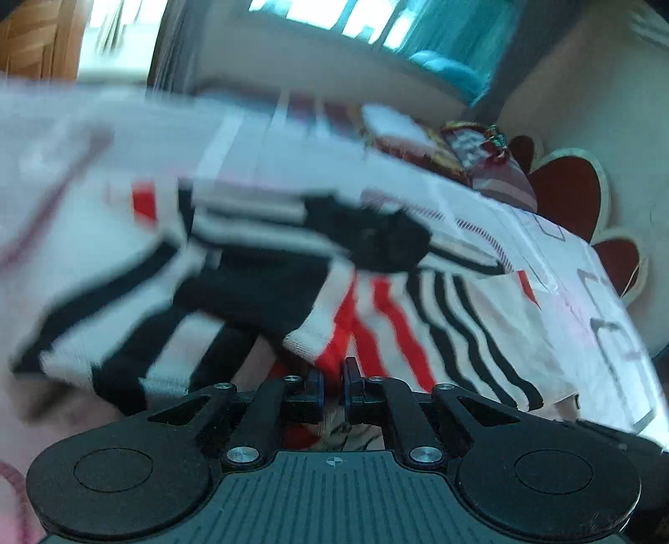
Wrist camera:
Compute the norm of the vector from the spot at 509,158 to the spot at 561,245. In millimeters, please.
roughly 1089 millimeters
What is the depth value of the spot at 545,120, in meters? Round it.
roughly 1.58 meters
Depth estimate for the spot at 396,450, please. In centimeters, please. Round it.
roughly 7 centimeters
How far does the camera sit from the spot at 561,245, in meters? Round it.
roughly 0.56 meters
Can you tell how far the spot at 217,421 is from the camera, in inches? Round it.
roughly 3 inches
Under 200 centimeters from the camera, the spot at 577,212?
yes
